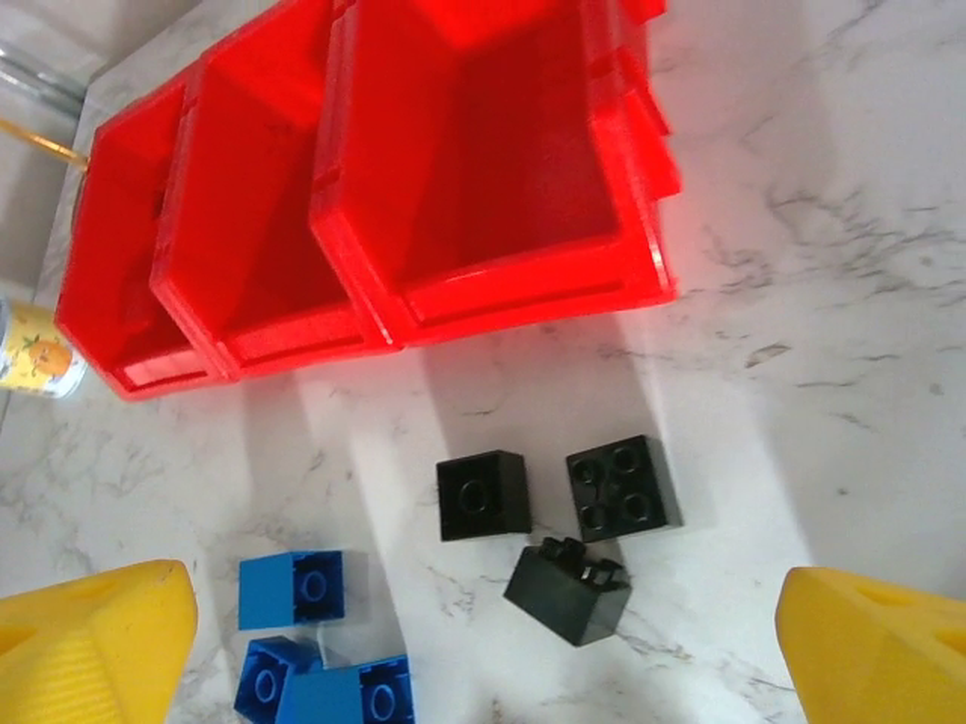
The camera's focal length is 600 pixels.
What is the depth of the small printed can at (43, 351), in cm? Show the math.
Actual span ~ 7.3 cm
Edges: (43, 308), (43, 395)
Apparent span = 395 - 308 = 87 px
Depth = focal length * actual span / apparent span = 600 * 7.3 / 87 = 50.3 cm
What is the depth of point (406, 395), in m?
0.294
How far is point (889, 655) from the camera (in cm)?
6.9
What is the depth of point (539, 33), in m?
0.296
